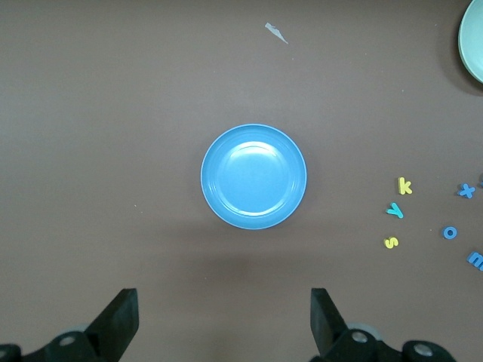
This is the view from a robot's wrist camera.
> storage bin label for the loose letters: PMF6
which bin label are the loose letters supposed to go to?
the loose letters go to the bin labeled PMF6.
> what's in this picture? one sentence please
a blue plate sits on a plain brownish-grey surface with small colorful letters to the right, part of a pale teal dish in the top right corner, and black gripper fingers at the bottom.
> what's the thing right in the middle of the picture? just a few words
a round blue plate
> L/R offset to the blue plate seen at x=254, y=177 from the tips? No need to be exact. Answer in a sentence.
It comes to 3cm right.
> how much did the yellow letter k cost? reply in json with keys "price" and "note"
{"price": null, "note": "can't tell the price from the photo"}
